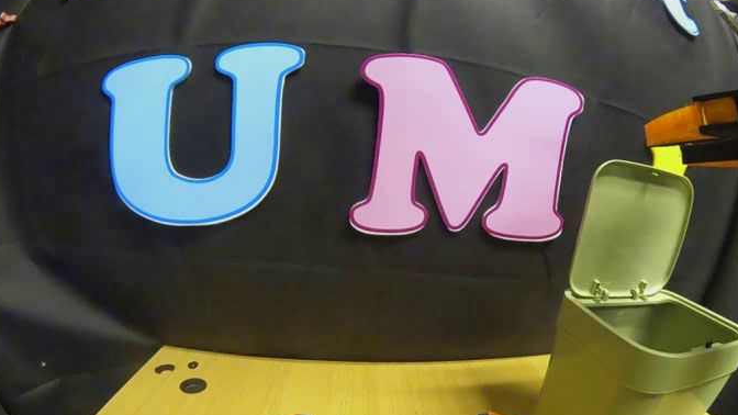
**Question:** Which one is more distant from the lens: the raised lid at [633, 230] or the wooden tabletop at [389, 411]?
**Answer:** the wooden tabletop

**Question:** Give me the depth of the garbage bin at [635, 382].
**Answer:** about 0.208m

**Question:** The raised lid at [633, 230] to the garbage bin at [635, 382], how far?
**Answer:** about 0.247m

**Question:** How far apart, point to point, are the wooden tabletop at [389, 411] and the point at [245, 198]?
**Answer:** about 0.441m

